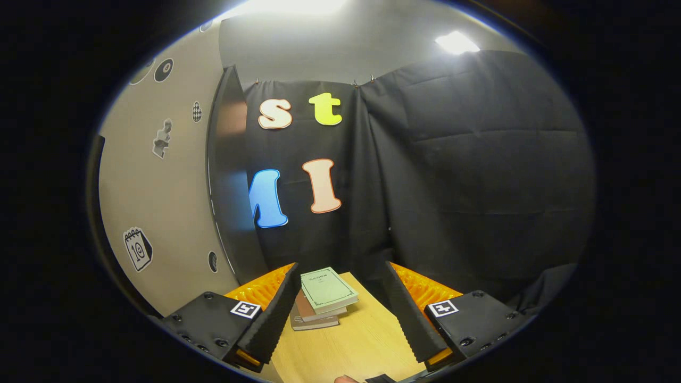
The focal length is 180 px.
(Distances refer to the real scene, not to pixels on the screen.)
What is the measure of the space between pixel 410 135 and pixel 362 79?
0.63 meters

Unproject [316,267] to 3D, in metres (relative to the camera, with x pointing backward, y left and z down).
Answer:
(-0.778, 0.127, 0.411)

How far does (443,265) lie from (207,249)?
85.8 cm

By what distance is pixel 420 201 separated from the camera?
701 mm

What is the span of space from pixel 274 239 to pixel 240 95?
2.196 ft

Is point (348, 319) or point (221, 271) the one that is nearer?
point (221, 271)

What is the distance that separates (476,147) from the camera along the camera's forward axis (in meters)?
0.47

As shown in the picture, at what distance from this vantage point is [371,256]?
856 mm

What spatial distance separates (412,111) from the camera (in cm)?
64.0

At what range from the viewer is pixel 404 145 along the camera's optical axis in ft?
2.35

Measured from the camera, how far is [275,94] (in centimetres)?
70.2

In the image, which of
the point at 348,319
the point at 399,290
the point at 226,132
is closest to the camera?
the point at 399,290

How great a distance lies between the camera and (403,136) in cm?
71.0

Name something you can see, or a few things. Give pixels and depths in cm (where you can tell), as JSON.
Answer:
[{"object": "dark cabinet door", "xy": [229, 181], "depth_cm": 33.5}, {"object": "pale wooden table", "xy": [362, 346]}]

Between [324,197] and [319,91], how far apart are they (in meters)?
0.68

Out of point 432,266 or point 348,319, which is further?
point 432,266

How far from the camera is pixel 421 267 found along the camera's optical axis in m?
0.71

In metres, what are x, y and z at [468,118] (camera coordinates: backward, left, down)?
(-0.464, -0.496, -0.340)
